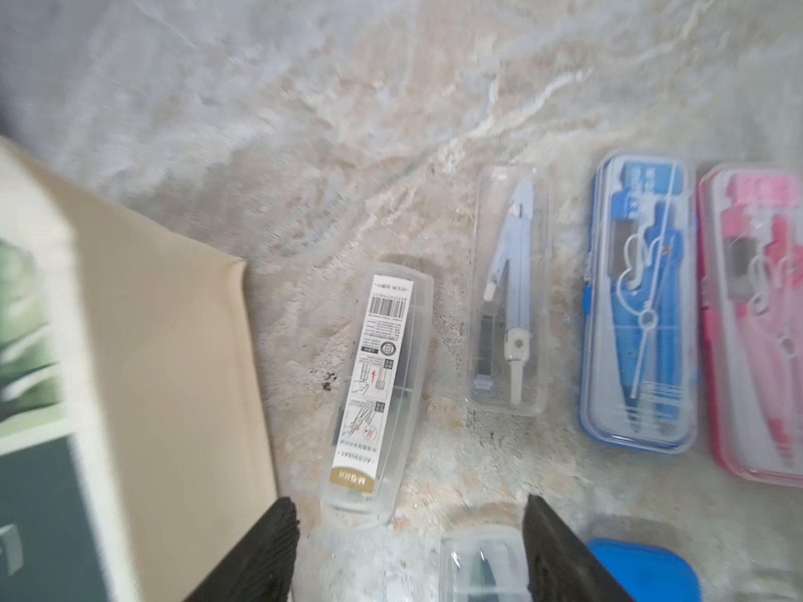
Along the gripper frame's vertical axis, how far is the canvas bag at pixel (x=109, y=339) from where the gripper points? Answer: Up: 24 mm
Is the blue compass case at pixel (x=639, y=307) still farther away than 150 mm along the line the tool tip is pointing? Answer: Nope
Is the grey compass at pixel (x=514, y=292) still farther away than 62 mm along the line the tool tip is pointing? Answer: Yep
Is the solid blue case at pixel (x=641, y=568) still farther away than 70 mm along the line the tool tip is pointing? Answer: Nope
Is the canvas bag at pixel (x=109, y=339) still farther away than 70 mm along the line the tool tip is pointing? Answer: Nope
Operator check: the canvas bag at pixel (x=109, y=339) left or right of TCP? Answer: Left
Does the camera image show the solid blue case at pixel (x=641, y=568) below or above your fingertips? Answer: Below
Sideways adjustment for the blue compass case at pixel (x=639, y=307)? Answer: Right: 122 mm
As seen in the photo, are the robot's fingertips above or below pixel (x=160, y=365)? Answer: Below
